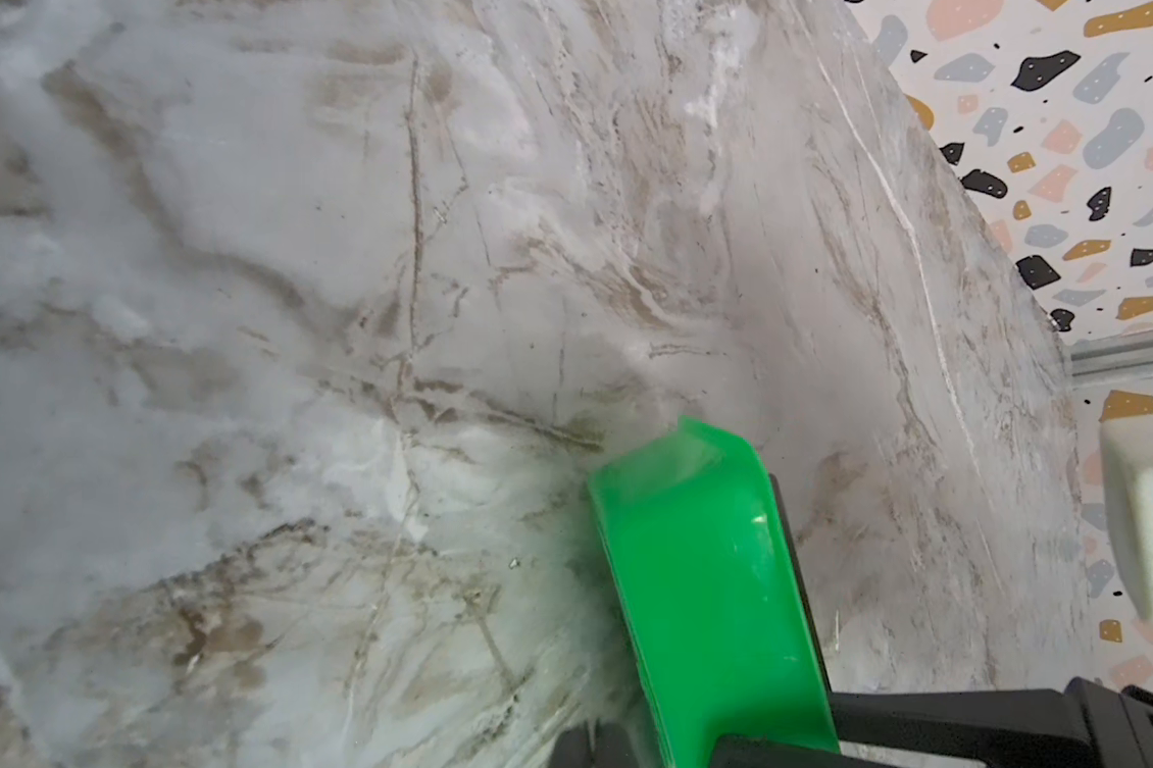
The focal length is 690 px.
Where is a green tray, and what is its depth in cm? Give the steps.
Location: (689, 517)
Opposite edges: (651, 707), (819, 661)
Size in the image = sqrt((819 - 651)^2 + (707 - 661)^2) = 174 px
Actual size ≈ 4.4 cm
Distance = focal length * actual size / size in the image = 690 * 4.4 / 174 = 17.4 cm
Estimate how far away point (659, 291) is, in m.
0.291
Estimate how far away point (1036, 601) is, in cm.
56.7
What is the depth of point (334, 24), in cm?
20.6
